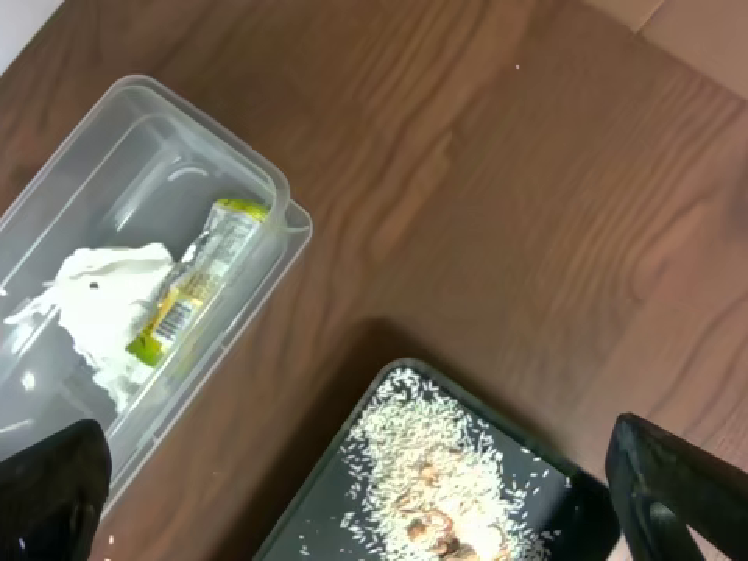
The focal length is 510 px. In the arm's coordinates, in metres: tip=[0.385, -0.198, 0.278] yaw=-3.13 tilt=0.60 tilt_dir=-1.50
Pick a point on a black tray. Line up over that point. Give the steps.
Black tray: pixel (568, 507)
Where the gripper would land: (364, 390)
Offset right in the picture ≈ 0.146 m
Offset up in the picture ≈ -0.083 m
Picture right, in the arm's axes = (cos(yaw), sin(yaw)) = (cos(-3.13), sin(-3.13)) = (-1.000, -0.012)
Picture up, in the arm's axes = (-sin(yaw), cos(yaw)) = (0.012, -1.000)
Move = offset right × picture right + offset up × picture up = 0.146 × (-1.000, -0.012) + (-0.083) × (0.012, -1.000) = (-0.147, 0.081) m
Goal = tip + move = (0.385, -0.198) + (-0.147, 0.081) = (0.238, -0.117) m
Length of the move = √((-0.147)² + 0.081²) = 0.168 m
Lined up before the move (within 0.02 m)? 0.168 ≥ 0.02, so no
